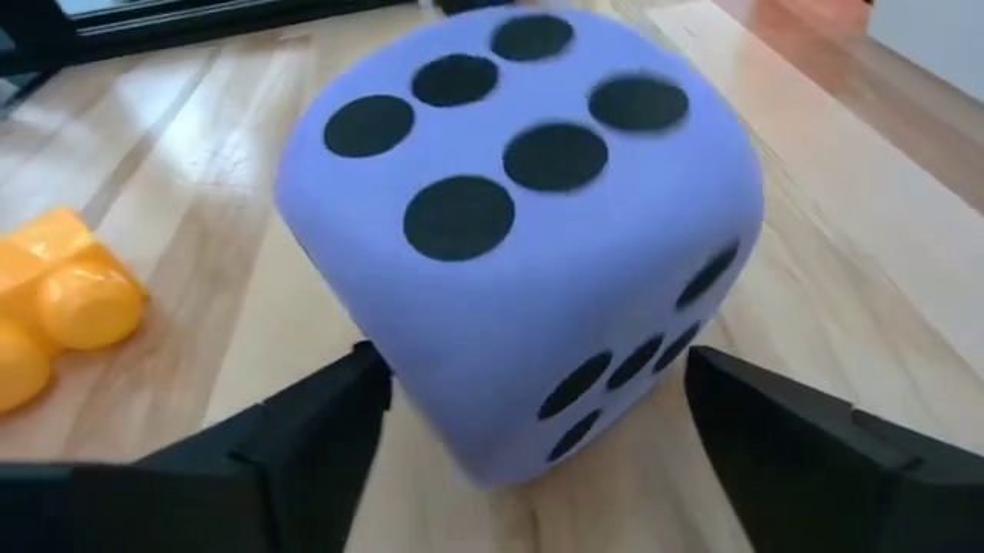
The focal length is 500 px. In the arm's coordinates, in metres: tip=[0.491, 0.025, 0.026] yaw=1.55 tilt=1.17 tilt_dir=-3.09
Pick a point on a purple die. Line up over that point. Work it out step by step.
Purple die: at (520, 178)
Spot straight below the gripper: (542, 363)
Error right in the image ~ 0.001 m
Error up in the image ~ 0.006 m
Image right, in the arm's axes = (cos(yaw), sin(yaw)) = (cos(1.55), sin(1.55)) = (0.021, 1.000)
Image up, in the arm's axes = (-sin(yaw), cos(yaw)) = (-1.000, 0.021)
Move = error right * image right + error up * image up = 0.001 * (0.021, 1.000) + 0.006 * (-1.000, 0.021) = (-0.006, 0.001) m
New position = tip + move = (0.491, 0.025) + (-0.006, 0.001) = (0.485, 0.026) m
Length of the move = sqrt((-0.006)**2 + 0.001**2) = 0.006 m
Lined up before the move (within 0.02 m)? 0.006 < 0.02, so yes
